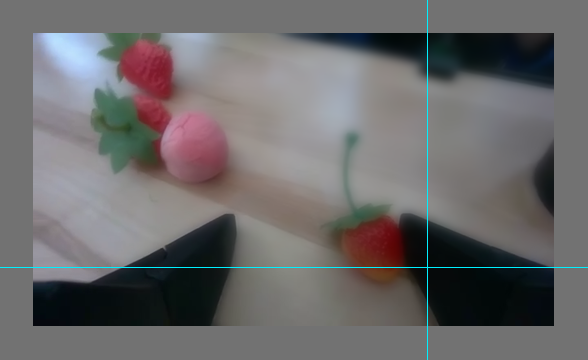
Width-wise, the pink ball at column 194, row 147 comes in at 0.030 meters.
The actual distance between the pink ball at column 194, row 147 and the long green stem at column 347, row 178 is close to 0.076 meters.
